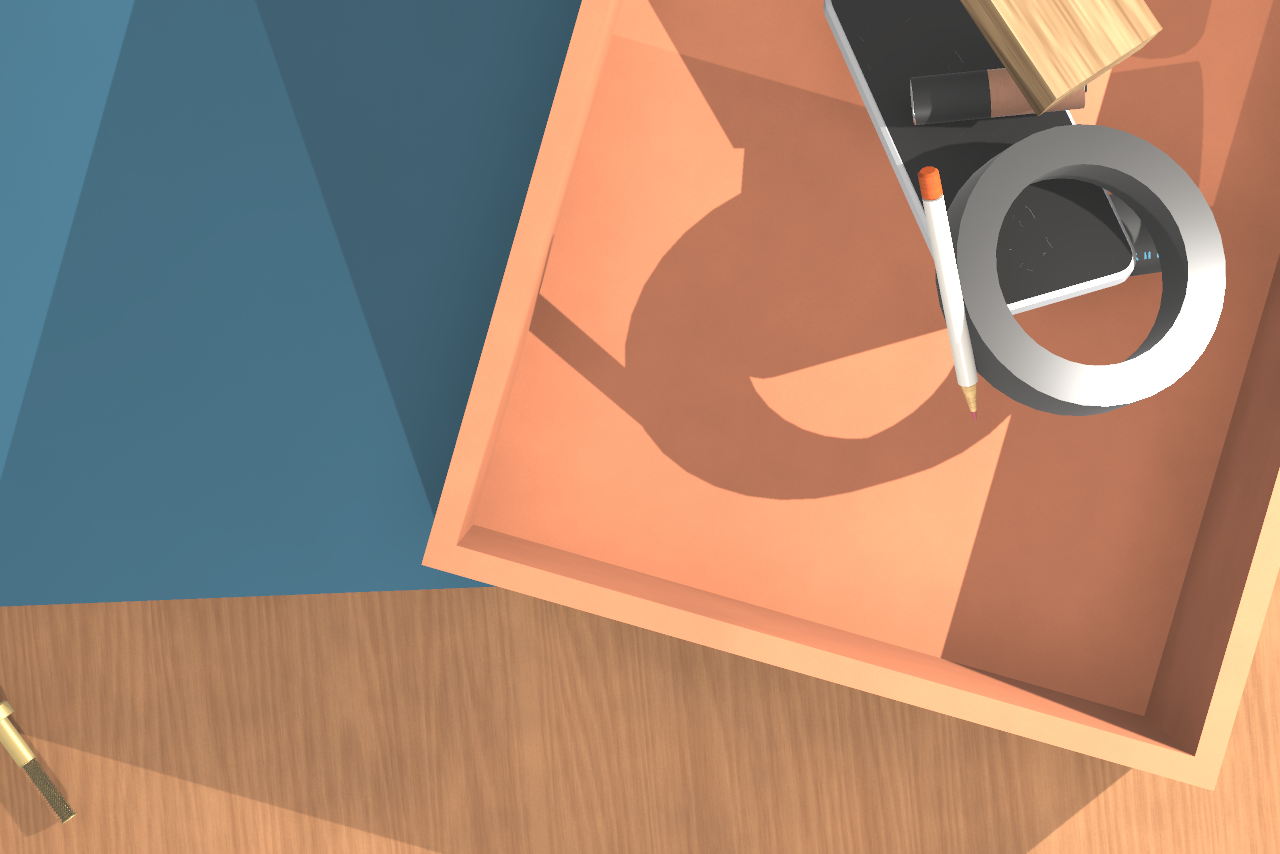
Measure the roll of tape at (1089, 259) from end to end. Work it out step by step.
Real size ≈ 10.7 cm
Edges: (1065, 126), (1117, 408)
Size in the image = √((1117 − 1065)² + (408 − 126)²) = 287 px
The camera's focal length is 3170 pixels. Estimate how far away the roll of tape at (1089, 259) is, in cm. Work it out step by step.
Depth = focal length × real size / size in the image = 3170 × 10.7 / 287 = 118.2 cm
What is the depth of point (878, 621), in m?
1.27
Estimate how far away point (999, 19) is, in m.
1.16
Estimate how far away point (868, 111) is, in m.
1.22
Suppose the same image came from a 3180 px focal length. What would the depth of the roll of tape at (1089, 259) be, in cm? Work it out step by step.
Depth = focal length × real size / size in the image = 3180 × 10.7 / 287 = 118.6 cm
